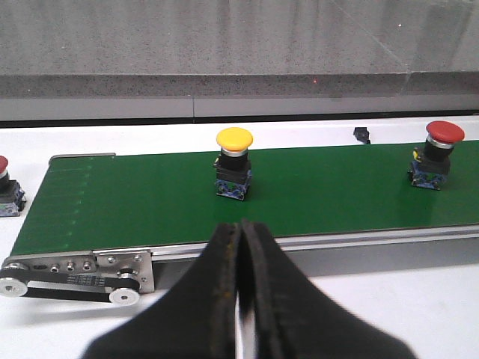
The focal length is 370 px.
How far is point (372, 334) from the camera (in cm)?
6.1
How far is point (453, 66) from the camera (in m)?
0.659
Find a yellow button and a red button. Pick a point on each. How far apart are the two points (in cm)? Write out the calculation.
Yellow button: pixel (233, 138), depth ≈ 37.4 cm
Red button: pixel (446, 132), depth ≈ 39.3 cm
Offset in the image plane ≈ 22.6 cm
Depth offset = 39.3 - 37.4 = 1.9 cm
Distance = √(offset in the image plane² + depth offset²) = √(22.6² + 1.9²) = 22.7 cm
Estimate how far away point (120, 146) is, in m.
0.592
